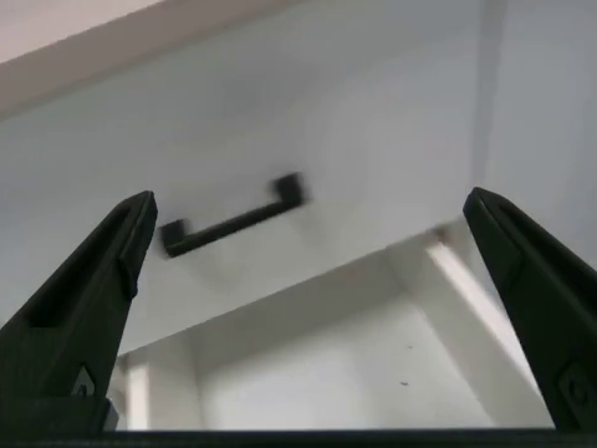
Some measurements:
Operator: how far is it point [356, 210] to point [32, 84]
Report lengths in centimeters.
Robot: About 23 cm, straight-line.
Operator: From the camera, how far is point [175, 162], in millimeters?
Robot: Maybe 263 mm.
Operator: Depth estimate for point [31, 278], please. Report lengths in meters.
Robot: I'd say 0.28 m.
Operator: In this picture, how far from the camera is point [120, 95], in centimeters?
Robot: I'd estimate 23 cm.
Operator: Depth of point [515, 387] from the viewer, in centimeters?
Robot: Estimated at 34 cm.
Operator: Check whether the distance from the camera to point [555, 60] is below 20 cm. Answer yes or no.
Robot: no
